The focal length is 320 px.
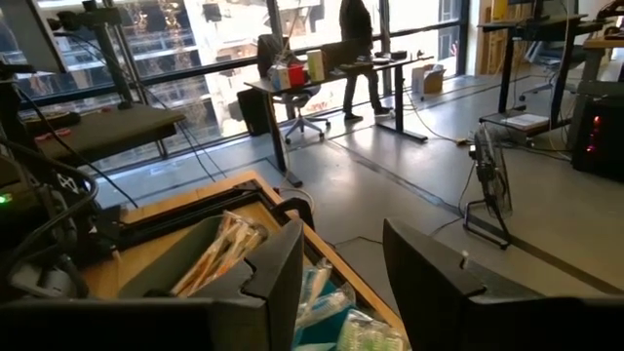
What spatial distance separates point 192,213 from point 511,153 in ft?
8.951

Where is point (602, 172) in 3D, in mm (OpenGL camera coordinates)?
(1966, 19, -2158)

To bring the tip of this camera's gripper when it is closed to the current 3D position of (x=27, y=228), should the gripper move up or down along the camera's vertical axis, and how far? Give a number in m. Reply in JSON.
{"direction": "down", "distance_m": 0.030}

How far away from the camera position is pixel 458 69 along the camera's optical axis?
5188mm

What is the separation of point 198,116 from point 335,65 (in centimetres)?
178.1

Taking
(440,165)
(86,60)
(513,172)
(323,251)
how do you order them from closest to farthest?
(323,251), (513,172), (440,165), (86,60)

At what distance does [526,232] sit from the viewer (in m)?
1.765

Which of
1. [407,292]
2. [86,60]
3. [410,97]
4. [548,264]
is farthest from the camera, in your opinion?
[410,97]

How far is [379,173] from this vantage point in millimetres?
2642

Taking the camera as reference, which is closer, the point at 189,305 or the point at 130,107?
the point at 189,305

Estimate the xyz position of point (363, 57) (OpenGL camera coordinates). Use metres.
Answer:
(0.420, 1.103, -2.940)

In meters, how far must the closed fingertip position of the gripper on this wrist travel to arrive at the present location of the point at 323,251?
0.457

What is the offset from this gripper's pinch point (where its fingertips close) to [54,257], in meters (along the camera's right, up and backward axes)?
(-0.258, -0.059, -0.182)

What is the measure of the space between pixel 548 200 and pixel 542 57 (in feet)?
7.794

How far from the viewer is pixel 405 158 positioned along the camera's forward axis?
9.252ft

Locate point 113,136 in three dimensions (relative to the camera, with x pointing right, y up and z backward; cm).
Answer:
(-62.3, 11.9, -95.0)

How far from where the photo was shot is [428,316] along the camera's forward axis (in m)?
0.073

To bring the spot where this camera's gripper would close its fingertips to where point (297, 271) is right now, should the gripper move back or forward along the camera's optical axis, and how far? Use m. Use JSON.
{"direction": "back", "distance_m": 0.021}

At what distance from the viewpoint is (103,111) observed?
1.278 m

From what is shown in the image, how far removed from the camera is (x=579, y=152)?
7.424ft

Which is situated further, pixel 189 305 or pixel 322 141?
pixel 322 141

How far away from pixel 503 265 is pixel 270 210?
4.651 feet

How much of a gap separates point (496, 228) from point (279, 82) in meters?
1.706

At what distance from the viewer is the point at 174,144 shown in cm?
353.9

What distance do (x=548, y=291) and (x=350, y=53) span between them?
2.162 meters

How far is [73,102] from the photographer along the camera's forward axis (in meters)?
2.985

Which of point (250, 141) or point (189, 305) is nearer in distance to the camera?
point (189, 305)
